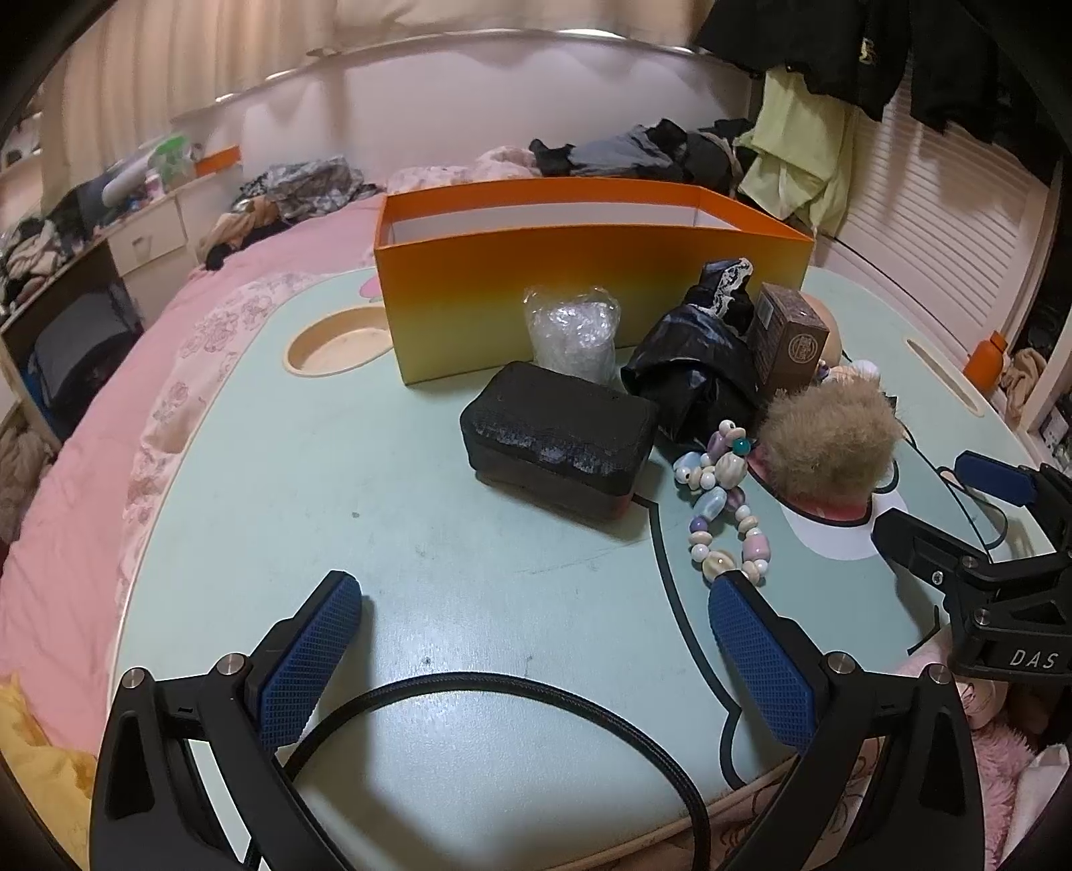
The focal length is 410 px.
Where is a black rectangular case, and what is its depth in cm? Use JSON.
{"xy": [560, 436], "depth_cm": 11.9}
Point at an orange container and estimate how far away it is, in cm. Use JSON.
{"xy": [480, 279], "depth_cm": 15.3}
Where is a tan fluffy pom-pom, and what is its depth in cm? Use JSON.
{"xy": [828, 443], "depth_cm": 11.6}
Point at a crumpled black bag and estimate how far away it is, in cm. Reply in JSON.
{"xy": [691, 376], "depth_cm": 13.2}
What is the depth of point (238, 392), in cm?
18.6
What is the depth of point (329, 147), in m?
0.971
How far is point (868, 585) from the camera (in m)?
0.108
